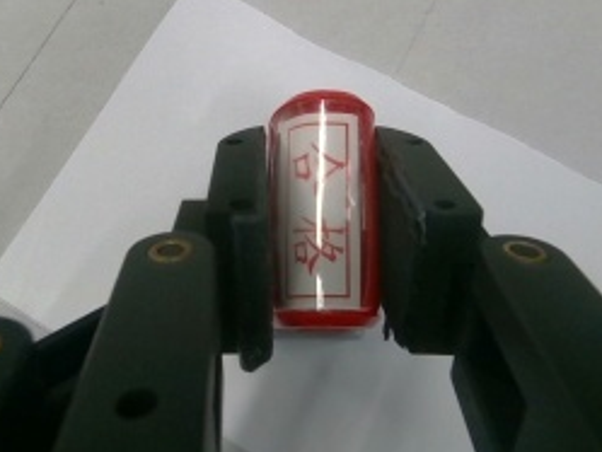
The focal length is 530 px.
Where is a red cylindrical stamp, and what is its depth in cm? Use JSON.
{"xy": [322, 209], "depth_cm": 10.3}
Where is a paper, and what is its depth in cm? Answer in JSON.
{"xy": [545, 211], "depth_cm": 13.7}
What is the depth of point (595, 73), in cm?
14.6
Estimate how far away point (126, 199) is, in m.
0.137
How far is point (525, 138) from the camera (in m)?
0.141
